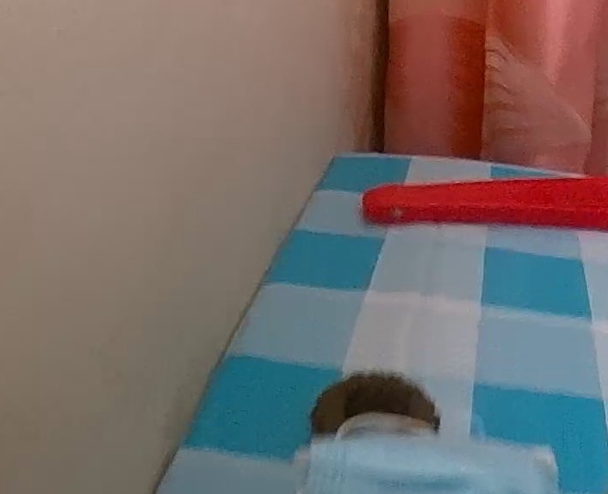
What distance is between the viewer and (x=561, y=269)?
330 mm

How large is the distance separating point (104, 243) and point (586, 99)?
0.429 meters

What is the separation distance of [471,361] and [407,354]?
1.11 inches

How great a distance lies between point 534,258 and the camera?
0.341m

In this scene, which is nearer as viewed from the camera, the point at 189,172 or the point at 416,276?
the point at 189,172

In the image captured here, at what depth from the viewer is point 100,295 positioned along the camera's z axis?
0.187 meters

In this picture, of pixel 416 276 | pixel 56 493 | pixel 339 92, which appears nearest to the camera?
pixel 56 493

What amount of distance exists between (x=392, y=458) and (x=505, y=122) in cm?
40.3

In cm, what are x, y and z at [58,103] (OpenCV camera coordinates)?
(-6.4, -3.9, 15.7)

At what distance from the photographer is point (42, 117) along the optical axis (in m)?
0.152

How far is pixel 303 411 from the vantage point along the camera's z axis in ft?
0.819

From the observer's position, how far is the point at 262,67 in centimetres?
30.7

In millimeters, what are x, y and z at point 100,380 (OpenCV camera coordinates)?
(-63, 38, 187)

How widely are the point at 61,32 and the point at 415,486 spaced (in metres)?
0.158

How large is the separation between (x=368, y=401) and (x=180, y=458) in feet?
0.247

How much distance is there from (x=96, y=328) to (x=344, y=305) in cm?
15.0

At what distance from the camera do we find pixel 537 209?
36.9 cm

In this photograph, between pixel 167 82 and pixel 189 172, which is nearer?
pixel 167 82

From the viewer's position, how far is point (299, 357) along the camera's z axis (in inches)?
10.99

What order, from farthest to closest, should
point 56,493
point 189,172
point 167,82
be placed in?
1. point 189,172
2. point 167,82
3. point 56,493

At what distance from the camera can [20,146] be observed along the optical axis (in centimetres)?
14.4

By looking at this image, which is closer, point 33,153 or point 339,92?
point 33,153

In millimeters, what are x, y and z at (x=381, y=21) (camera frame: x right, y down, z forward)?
(66, -219, 591)
